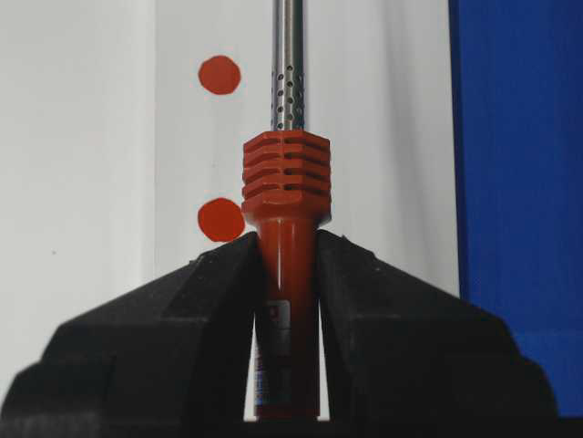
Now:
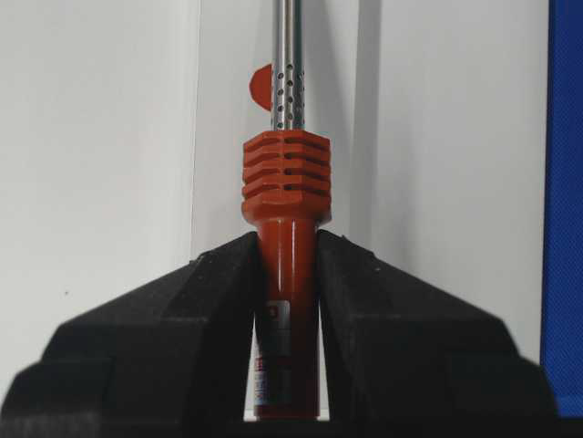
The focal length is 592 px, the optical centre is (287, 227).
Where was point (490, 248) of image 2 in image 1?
[416, 208]
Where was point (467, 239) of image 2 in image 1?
[396, 201]
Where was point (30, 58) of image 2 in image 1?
[29, 66]
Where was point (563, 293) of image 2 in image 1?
[480, 244]
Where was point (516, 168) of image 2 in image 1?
[433, 142]
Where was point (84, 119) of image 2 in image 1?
[74, 114]
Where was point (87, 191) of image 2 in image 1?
[79, 171]
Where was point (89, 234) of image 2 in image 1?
[81, 206]
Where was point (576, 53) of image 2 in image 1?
[479, 47]
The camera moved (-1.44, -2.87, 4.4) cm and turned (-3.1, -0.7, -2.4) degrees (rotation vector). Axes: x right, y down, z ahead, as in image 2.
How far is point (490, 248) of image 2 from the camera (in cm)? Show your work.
Match in image 1: (416, 208)
Lens distortion: small
Corrected for the turn = (416, 208) rotated by (3.1, 0.7, 2.4) degrees = (425, 181)
Parallax in y = 181 - 248 = -67 px
Pixels from centre = 181 - 227 = -46 px
Depth = (focal length * move down - pixels from centre * move ahead) / parallax = (592 * (-2.87) - (-46) * 4.4) / (-67) = (-1699.04 - (-202.4)) / (-67) = -1496.64 / (-67) = 22.3 cm
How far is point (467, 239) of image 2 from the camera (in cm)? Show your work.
Match in image 1: (396, 201)
Lens distortion: small
Corrected for the turn = (396, 201) rotated by (3.1, 0.7, 2.4) degrees = (406, 173)
Parallax in y = 173 - 239 = -66 px
Pixels from centre = 173 - 227 = -54 px
Depth = (focal length * move down - pixels from centre * move ahead) / parallax = (592 * (-2.87) - (-54) * 4.4) / (-66) = (-1699.04 - (-237.6)) / (-66) = -1461.44 / (-66) = 22.1 cm
